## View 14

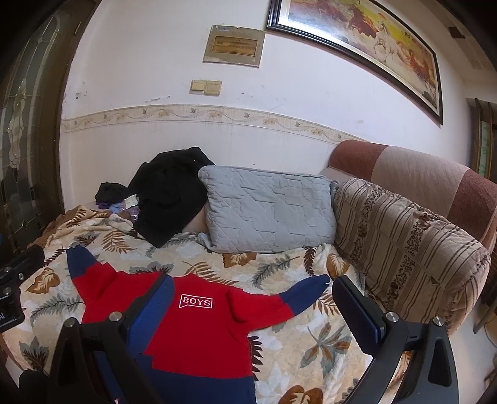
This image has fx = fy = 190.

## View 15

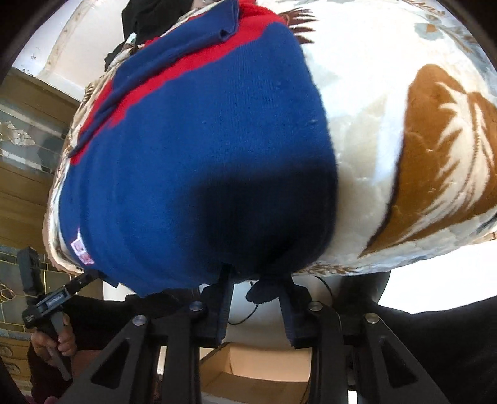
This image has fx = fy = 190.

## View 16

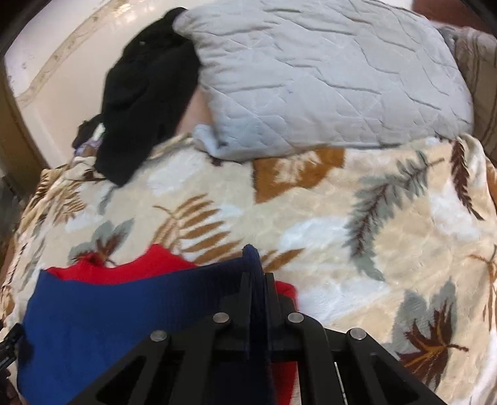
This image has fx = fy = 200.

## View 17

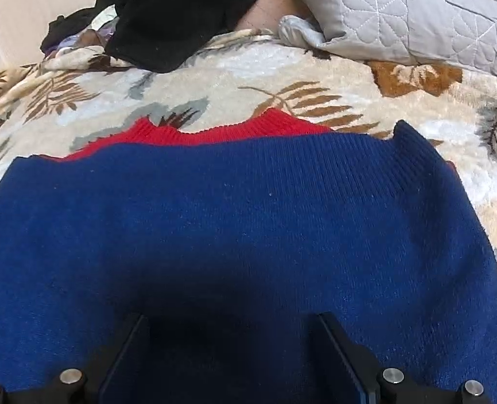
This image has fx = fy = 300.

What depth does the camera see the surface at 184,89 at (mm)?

Close to 317 mm.

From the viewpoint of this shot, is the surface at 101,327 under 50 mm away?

No.

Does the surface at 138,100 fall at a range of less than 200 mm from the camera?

No.

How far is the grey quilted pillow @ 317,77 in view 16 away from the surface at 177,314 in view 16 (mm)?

approx 298 mm

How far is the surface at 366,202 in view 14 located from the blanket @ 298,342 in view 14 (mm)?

Close to 549 mm.

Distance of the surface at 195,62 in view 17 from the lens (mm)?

It's 363 mm away.

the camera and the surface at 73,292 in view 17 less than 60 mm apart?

No.

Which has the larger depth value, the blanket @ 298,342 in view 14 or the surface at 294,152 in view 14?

The farther one is the surface at 294,152 in view 14.

